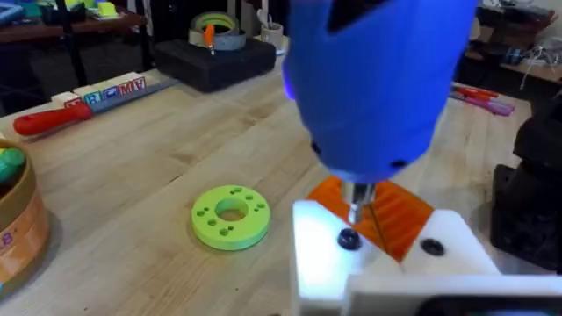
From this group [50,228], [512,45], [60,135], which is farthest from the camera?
[512,45]

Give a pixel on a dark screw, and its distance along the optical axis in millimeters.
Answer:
[348,239], 114 millimeters

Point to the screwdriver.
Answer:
[378,79]

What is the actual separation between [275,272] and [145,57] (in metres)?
2.65

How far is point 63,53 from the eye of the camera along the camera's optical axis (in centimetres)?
270.8

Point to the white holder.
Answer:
(385, 262)

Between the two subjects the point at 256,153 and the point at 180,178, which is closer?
the point at 180,178

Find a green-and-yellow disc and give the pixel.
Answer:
(230, 218)

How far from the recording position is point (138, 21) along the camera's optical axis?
56.55 inches

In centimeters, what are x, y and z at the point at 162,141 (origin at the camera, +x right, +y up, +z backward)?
(-18.0, 3.0, -49.4)

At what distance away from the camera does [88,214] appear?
0.36m

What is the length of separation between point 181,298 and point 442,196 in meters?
0.37

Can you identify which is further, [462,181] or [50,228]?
[462,181]

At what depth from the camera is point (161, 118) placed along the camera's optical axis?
550mm

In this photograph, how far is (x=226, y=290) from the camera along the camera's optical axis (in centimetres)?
30.5

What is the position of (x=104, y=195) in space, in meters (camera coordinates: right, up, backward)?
(-0.212, -0.042, -0.390)

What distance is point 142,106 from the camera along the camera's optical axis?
57.4 centimetres

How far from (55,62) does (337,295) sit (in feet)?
10.30

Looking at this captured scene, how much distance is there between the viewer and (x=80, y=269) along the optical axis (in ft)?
1.01

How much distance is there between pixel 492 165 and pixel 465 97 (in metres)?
0.28

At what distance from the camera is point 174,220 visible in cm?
36.9
